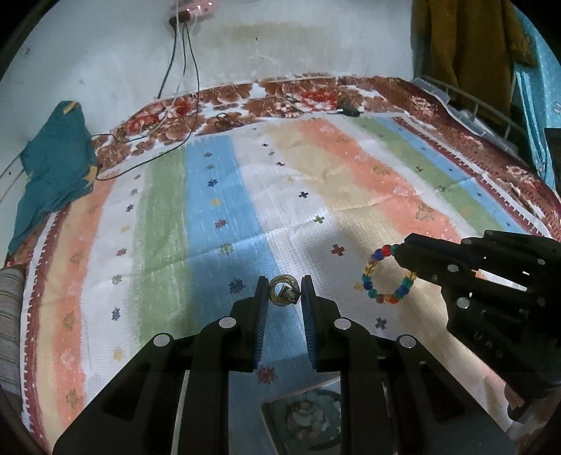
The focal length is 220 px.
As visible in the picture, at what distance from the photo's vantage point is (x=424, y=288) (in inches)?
9.60

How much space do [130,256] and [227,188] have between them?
21.4 centimetres

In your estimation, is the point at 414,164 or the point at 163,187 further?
the point at 414,164

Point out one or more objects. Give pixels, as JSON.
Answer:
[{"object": "beaded bracelet", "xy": [387, 275]}, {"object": "small gold ring", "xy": [283, 295]}]

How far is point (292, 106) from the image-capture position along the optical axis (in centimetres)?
66.2

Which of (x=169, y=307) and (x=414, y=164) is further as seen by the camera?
(x=414, y=164)

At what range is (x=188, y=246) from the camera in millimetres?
303

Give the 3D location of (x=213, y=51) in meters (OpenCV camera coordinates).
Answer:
(-0.276, -0.700, 0.588)

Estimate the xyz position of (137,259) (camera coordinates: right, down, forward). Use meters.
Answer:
(-0.234, 0.046, 0.284)

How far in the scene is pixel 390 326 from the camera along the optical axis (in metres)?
0.217

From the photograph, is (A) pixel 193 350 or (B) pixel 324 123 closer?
(A) pixel 193 350

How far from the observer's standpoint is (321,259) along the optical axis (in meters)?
0.283

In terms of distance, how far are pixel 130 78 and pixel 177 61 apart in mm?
207

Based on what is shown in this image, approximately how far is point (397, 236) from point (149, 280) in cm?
37.8

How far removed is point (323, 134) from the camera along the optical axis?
533 mm

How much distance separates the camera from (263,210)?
34.5 centimetres

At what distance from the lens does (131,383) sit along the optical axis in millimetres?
42

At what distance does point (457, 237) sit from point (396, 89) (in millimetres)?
862
